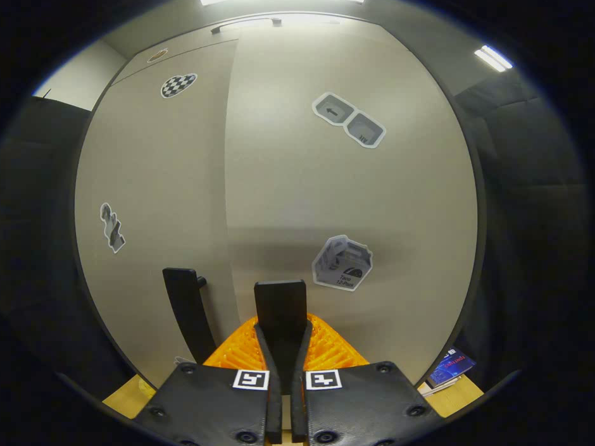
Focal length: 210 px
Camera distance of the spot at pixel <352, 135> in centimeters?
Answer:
14.6
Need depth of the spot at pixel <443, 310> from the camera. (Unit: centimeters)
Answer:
15.6
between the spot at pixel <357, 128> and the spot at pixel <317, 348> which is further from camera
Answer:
spot at pixel <357, 128>
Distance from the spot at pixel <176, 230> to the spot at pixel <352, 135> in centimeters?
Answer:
18.0
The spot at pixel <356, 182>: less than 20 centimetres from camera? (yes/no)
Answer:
Yes
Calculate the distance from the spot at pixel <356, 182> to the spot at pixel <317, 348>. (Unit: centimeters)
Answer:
13.0
